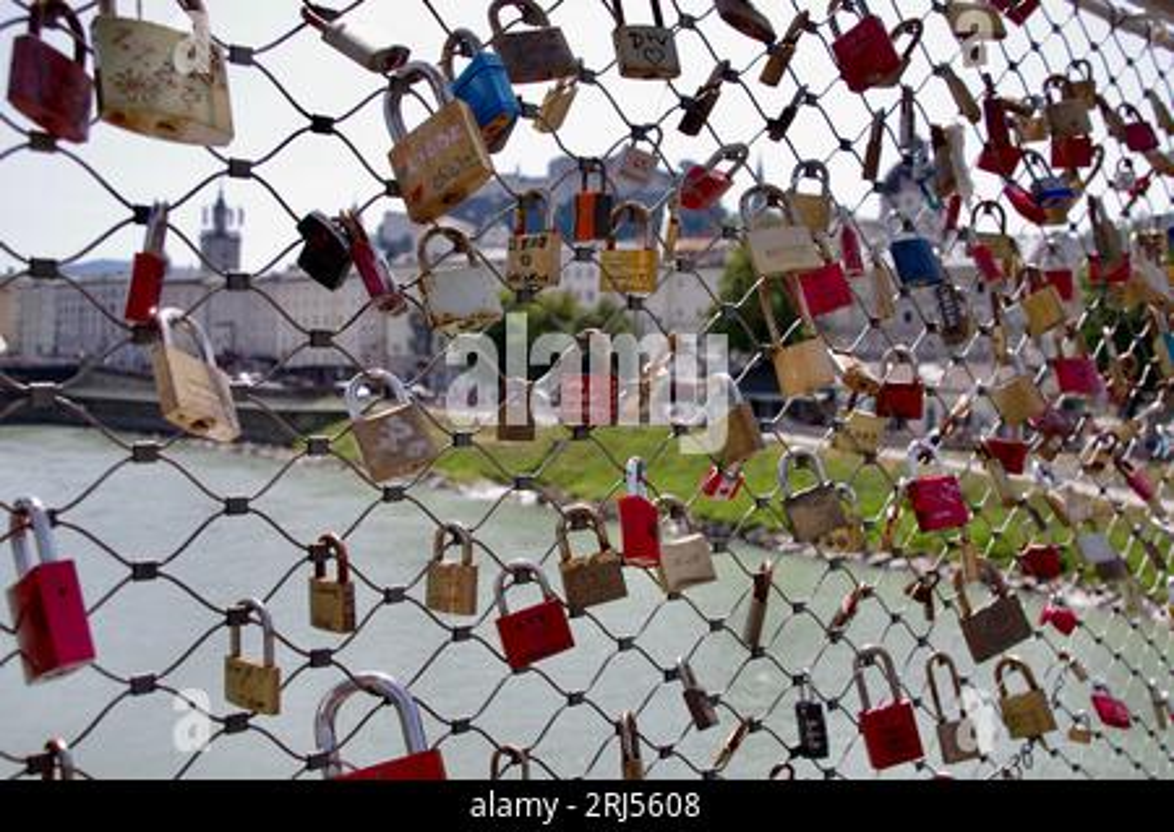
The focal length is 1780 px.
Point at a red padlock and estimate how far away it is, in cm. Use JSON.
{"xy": [408, 721], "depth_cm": 78.9}
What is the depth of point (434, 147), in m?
0.832
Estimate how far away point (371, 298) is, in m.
0.870
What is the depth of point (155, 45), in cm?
75.1
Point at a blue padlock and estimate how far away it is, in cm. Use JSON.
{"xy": [481, 87], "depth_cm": 85.9}
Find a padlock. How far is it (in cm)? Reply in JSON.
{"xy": [434, 147], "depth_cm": 83.2}
